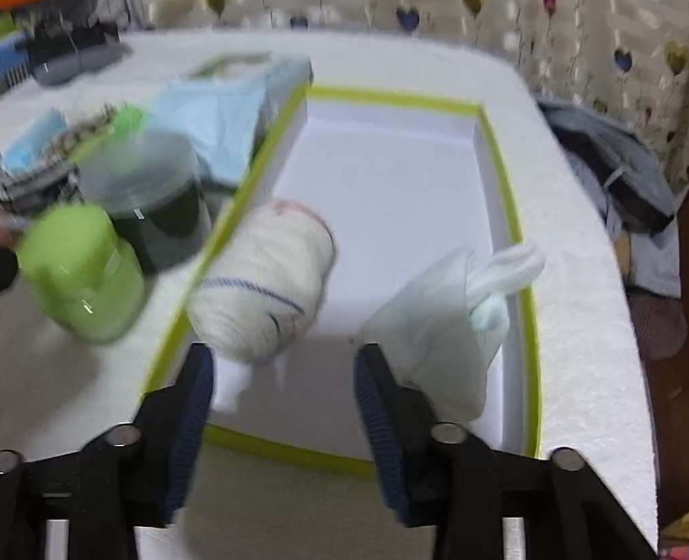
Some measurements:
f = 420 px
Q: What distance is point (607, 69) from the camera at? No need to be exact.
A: roughly 632 millimetres
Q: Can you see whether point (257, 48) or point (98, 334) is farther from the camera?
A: point (257, 48)
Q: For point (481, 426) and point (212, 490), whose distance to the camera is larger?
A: point (481, 426)
